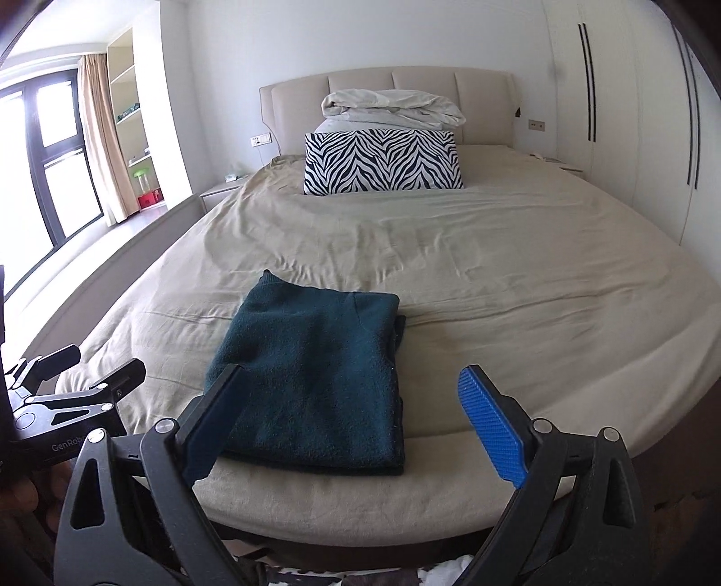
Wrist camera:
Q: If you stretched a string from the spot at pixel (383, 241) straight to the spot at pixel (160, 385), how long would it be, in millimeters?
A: Somewhere around 524 millimeters.
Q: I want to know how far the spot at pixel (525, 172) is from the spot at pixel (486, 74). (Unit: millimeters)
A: 1120 millimeters or so.
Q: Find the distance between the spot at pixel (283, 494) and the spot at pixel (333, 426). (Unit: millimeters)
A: About 91 millimeters apart.
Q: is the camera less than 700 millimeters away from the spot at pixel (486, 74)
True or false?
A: False.
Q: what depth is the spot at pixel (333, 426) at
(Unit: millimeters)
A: It's about 256 millimeters away.
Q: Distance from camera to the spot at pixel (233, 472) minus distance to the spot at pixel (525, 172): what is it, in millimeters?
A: Roughly -778 millimeters.
